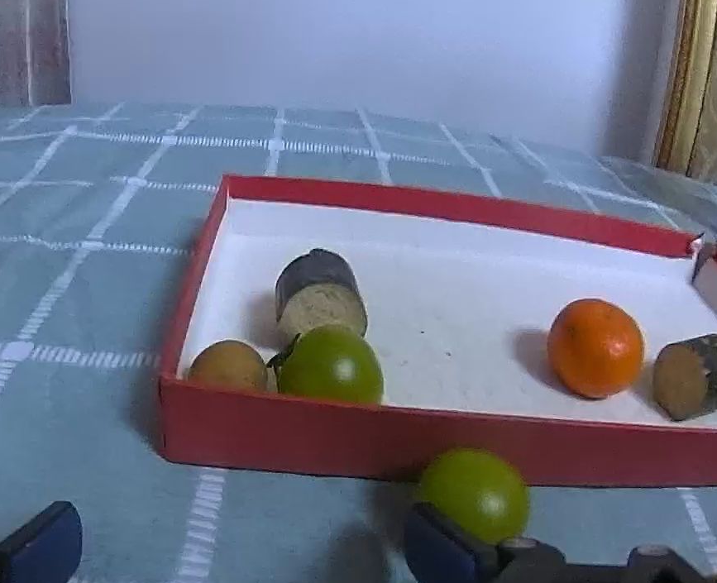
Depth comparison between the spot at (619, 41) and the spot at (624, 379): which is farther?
the spot at (619, 41)

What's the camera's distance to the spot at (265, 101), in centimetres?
116.7 cm

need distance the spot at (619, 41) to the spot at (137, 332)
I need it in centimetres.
106.6 cm

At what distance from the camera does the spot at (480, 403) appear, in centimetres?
23.3 cm

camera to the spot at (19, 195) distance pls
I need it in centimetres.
36.1 cm

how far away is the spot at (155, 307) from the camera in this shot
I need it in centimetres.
26.3 cm

